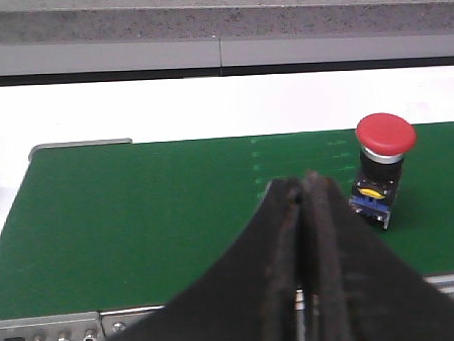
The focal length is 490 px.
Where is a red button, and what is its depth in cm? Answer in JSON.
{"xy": [388, 135], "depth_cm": 31.2}
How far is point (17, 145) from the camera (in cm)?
50.5
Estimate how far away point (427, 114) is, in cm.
56.7
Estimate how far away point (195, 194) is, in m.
0.370
